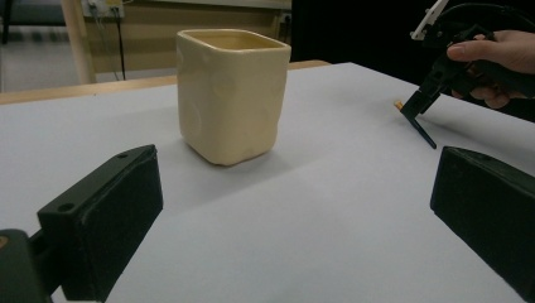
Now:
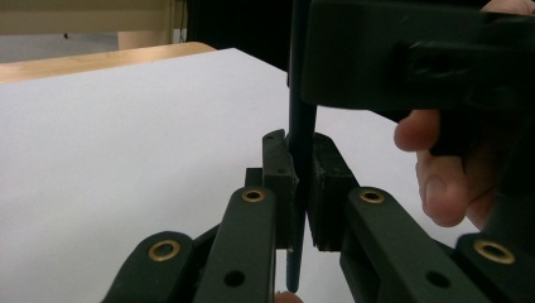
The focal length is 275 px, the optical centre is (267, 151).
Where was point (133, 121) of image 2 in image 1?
[304, 98]
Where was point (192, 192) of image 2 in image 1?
[354, 132]
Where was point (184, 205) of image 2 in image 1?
[352, 137]
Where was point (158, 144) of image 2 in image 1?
[324, 110]
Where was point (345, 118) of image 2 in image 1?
[453, 107]
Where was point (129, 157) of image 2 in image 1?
[310, 114]
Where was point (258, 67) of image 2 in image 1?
[373, 74]
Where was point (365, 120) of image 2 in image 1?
[472, 110]
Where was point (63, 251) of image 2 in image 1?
[299, 144]
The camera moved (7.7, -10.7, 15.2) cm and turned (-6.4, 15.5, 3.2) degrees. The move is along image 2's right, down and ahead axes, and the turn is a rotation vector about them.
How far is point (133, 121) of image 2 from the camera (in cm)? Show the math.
In image 1: (304, 98)
Lens distortion: small
With the camera's turn undone = (304, 98) rotated by (6.4, -15.5, -3.2) degrees = (225, 65)
Parallax in x = 225 - 133 = 92 px
Pixels from centre = 225 - 267 = -42 px
Depth = (focal length * move right - pixels from centre * move ahead) / parallax = (275 * 7.7 - (-42) * 15.2) / 92 = (2117.5 - (-638.4)) / 92 = 2755.9 / 92 = 30.0 cm
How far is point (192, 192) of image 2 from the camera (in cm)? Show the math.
In image 1: (354, 132)
Lens distortion: small
With the camera's turn undone = (354, 132) rotated by (6.4, -15.5, -3.2) degrees = (276, 100)
Parallax in y = 100 - 192 = -92 px
Pixels from centre = 100 - 151 = -51 px
Depth = (focal length * move down - pixels from centre * move ahead) / parallax = (275 * (-10.7) - (-51) * 15.2) / (-92) = (-2942.5 - (-775.2)) / (-92) = -2167.3 / (-92) = 23.6 cm
